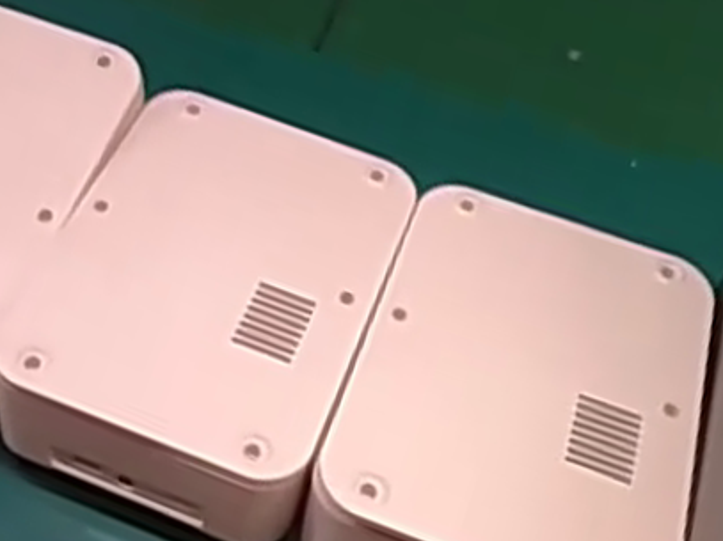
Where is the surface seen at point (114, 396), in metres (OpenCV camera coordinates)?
(-0.069, 0.035, 0.346)

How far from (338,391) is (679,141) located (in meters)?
0.217

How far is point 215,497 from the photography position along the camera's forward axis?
354 mm

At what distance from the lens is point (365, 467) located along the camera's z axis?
13.44 inches

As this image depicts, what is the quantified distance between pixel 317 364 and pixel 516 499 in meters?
0.067

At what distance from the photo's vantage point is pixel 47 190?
0.382 meters

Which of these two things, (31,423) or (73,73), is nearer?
(31,423)

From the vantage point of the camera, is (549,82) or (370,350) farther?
(549,82)

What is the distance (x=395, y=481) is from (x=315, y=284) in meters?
0.069

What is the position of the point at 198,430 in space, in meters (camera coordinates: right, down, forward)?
(-0.045, 0.044, 0.343)

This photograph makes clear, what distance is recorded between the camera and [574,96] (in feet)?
1.671

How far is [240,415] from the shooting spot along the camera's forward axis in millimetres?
347

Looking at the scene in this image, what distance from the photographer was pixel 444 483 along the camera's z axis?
1.119ft

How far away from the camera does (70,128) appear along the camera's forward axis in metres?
0.391

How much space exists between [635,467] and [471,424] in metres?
0.046

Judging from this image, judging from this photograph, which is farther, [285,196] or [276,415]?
[285,196]

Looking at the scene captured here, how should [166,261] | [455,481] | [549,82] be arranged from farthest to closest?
[549,82], [166,261], [455,481]

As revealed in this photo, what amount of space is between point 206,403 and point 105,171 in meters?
0.090

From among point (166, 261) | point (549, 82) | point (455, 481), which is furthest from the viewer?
point (549, 82)

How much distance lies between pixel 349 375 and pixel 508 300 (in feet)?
0.194

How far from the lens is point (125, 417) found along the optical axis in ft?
1.128

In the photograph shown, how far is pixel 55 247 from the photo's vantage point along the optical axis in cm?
37.6

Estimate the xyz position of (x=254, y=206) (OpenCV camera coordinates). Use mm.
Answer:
(-34, -21, 393)
